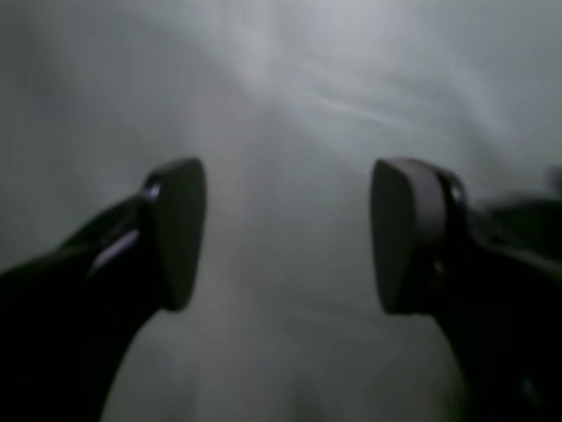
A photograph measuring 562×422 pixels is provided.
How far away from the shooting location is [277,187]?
23.1 cm

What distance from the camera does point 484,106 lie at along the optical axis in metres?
0.25

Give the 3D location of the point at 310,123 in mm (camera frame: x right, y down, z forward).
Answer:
(20, -59, 245)

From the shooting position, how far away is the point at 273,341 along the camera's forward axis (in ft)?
0.68

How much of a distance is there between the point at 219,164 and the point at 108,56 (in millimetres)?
116

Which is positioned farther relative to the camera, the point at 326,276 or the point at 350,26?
the point at 350,26

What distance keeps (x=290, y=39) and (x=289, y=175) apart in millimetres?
107

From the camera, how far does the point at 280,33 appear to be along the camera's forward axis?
26.5cm

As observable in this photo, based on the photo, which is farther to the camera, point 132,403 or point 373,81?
point 373,81

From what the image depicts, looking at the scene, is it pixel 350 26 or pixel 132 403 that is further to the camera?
pixel 350 26

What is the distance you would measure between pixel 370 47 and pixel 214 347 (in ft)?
0.75

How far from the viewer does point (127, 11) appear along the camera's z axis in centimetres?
26.9

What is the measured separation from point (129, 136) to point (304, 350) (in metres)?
0.17

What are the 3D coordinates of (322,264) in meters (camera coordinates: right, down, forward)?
(0.025, 0.032, 0.218)

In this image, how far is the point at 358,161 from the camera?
238 mm

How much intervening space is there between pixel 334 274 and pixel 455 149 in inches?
4.78

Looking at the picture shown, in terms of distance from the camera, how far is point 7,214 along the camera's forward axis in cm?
22.1

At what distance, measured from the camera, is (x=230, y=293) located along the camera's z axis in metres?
0.21

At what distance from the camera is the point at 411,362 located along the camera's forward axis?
0.20 metres

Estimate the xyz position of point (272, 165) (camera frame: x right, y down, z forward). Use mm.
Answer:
(-5, -30, 235)

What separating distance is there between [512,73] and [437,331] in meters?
0.20
